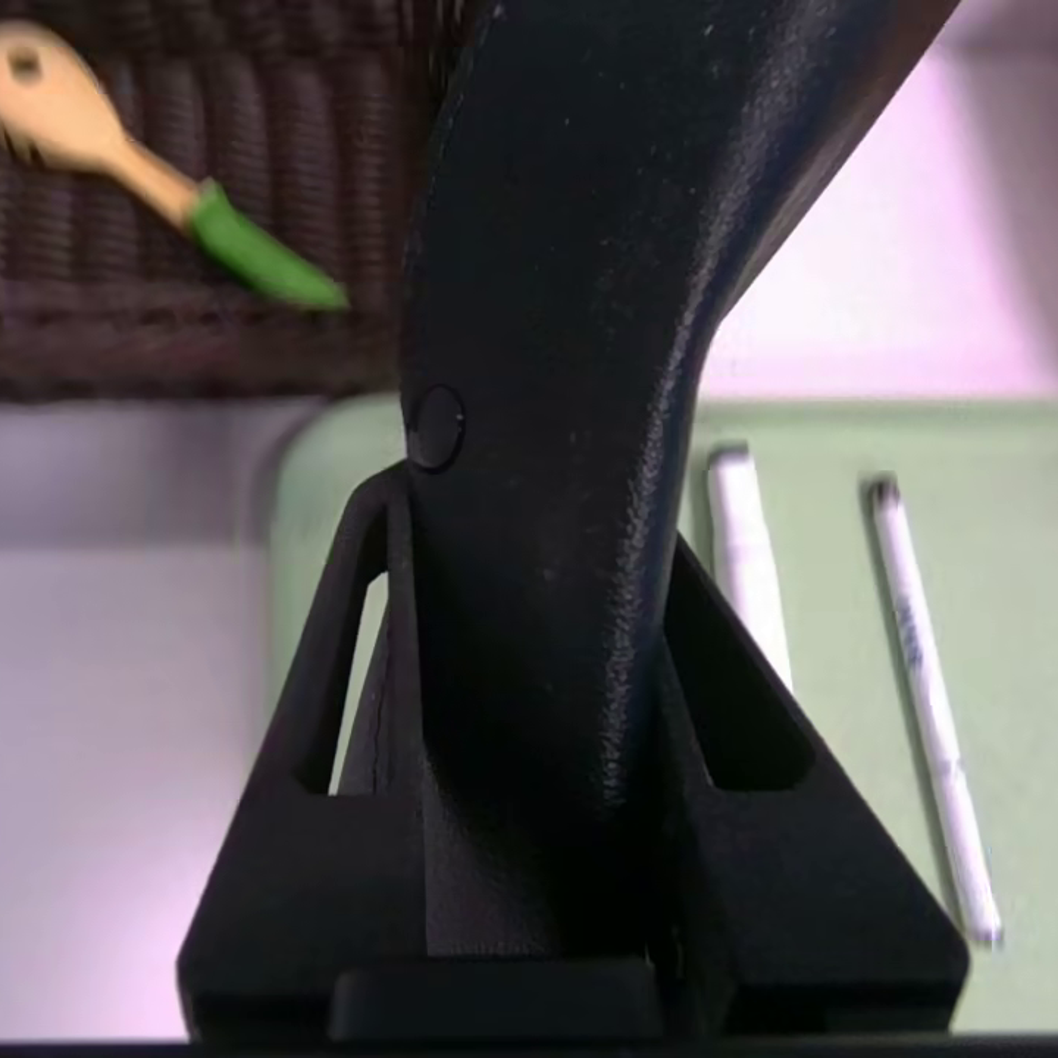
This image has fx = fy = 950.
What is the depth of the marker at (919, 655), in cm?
28.0
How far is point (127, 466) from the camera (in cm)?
30.1
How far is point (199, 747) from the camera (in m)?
0.272
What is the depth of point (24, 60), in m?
0.320
